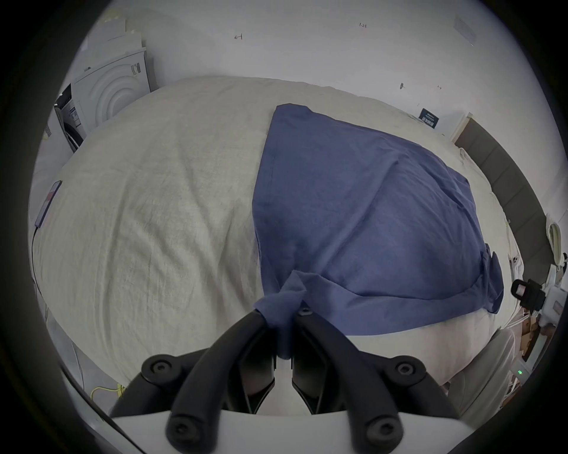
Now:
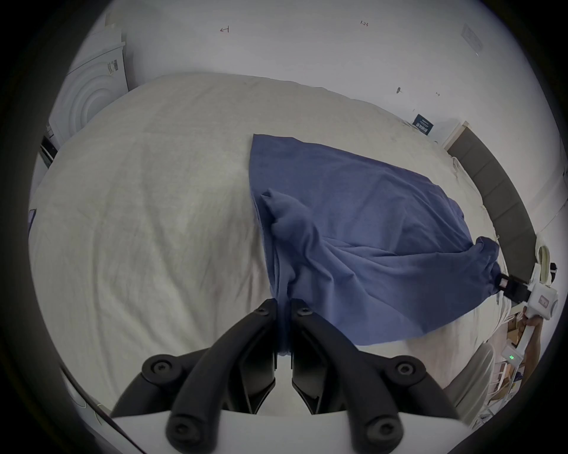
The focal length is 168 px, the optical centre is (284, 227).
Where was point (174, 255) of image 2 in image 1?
[201, 185]
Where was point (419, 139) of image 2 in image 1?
[424, 130]
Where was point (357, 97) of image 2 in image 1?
[364, 95]
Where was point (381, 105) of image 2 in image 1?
[387, 101]
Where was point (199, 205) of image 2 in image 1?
[226, 154]
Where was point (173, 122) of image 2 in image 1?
[201, 108]
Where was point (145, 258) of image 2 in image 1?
[175, 189]
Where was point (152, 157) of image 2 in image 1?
[185, 128]
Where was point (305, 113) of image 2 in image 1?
[314, 103]
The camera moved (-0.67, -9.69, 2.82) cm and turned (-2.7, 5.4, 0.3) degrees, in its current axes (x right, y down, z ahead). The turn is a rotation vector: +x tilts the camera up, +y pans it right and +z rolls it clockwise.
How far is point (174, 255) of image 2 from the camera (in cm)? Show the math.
Match in image 1: (201, 185)
Lens distortion: too large to triangulate
Estimated depth ≈ 16.1 cm
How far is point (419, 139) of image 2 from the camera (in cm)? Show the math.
Match in image 1: (424, 130)
Lens distortion: too large to triangulate
Estimated depth ≈ 60.7 cm
